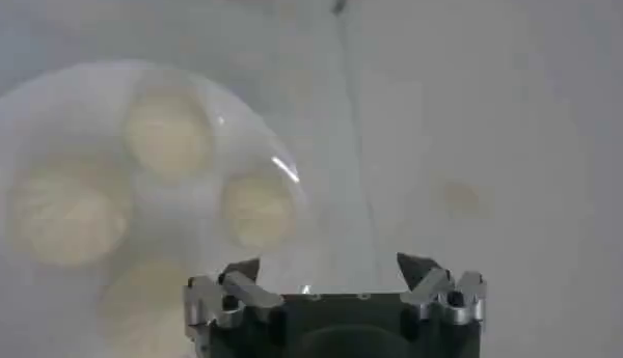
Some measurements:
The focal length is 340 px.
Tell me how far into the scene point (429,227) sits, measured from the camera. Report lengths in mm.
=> 463 millimeters.
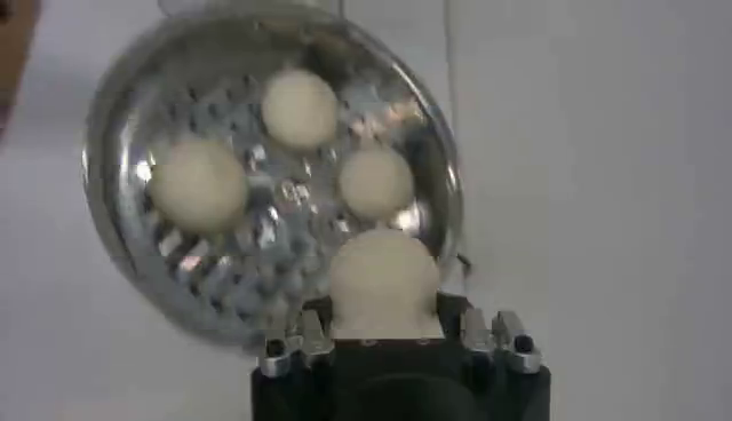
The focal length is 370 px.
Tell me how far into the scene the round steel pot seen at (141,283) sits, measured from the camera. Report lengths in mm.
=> 252 millimeters.
